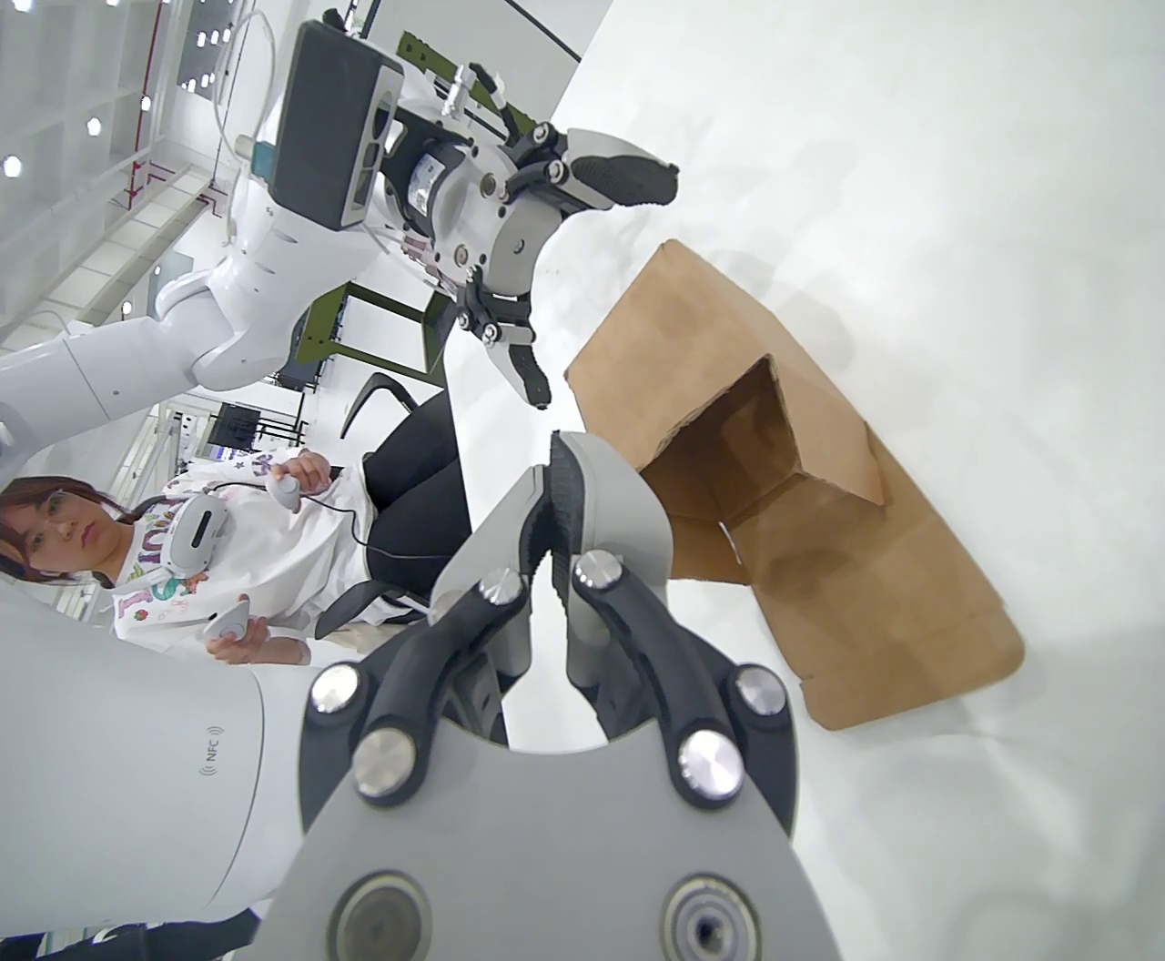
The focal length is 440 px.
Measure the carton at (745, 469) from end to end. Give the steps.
Physical size ≈ 19.9 cm
Opposite edges: (614, 307), (933, 702)
Apparent size = √((933 − 614)² + (702 − 307)²) = 508 px
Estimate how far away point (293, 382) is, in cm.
422.3
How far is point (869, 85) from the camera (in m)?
0.20
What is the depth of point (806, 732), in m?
0.17
